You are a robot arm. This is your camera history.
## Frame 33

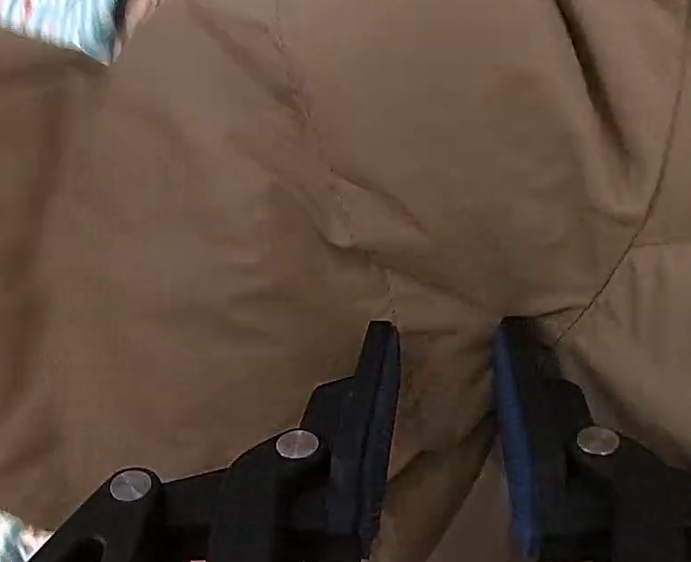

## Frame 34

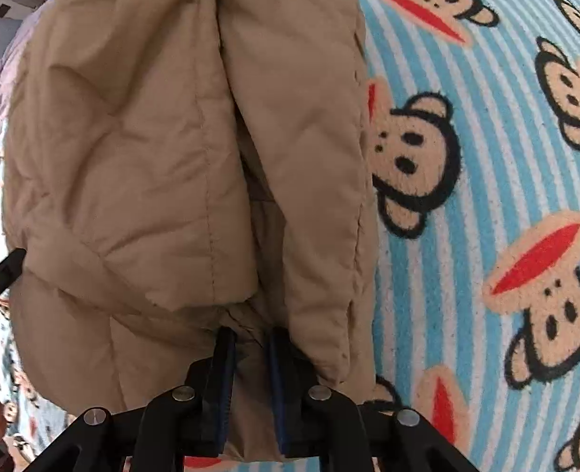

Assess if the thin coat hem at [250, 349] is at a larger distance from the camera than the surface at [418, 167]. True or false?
false
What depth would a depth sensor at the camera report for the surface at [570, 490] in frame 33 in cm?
approx. 7.1 cm
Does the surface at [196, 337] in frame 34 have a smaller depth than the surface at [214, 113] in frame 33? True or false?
true
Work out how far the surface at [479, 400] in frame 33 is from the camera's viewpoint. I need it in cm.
approx. 10.2 cm
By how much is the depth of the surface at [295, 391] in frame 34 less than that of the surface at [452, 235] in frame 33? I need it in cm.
2.7 cm
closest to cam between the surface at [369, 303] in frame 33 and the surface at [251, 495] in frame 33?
the surface at [251, 495] in frame 33
